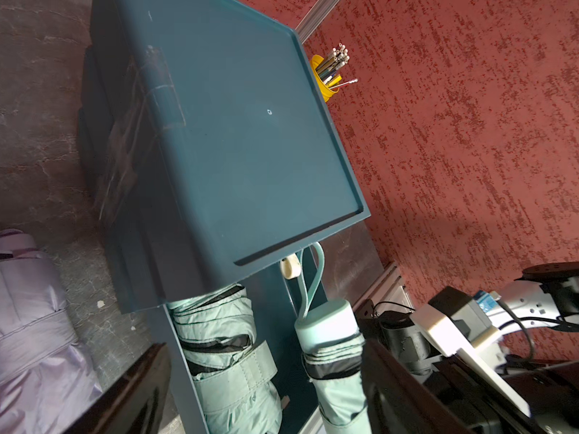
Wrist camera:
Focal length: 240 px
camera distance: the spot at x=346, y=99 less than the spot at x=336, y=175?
no
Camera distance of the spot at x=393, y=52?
66 centimeters or so.
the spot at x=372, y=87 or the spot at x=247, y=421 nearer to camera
It's the spot at x=247, y=421.
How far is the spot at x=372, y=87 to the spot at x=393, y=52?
I'd say 9 centimeters.
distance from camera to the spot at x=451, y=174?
The camera is 65 centimeters from the spot at x=451, y=174.
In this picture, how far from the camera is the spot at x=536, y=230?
It's 58 centimeters away.
